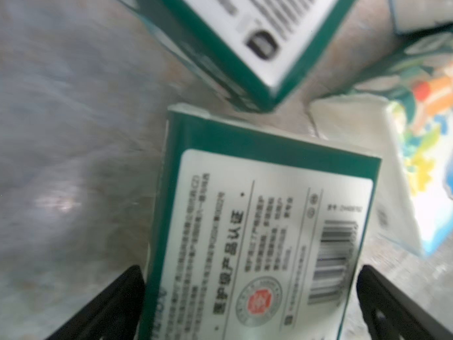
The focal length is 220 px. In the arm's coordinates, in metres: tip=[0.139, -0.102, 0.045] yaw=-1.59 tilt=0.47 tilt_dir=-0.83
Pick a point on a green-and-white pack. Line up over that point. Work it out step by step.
Green-and-white pack: at (265, 199)
Going straight down, the gripper lands at: (251, 272)
Offset right in the picture ≈ -0.002 m
Offset up in the picture ≈ 0.038 m
Picture right, in the arm's axes = (cos(yaw), sin(yaw)) = (cos(-1.59), sin(-1.59)) = (-0.019, -1.000)
Picture up, in the arm's axes = (-sin(yaw), cos(yaw)) = (1.000, -0.019)
Move = offset right × picture right + offset up × picture up = -0.002 × (-0.019, -1.000) + 0.038 × (1.000, -0.019) = (0.038, 0.001) m
New position = tip + move = (0.139, -0.102) + (0.038, 0.001) = (0.177, -0.101) m
Length of the move = √(0.038² + 0.001²) = 0.038 m
Lined up to begin with (within 0.02 m)? 0.038 ≥ 0.02, so no
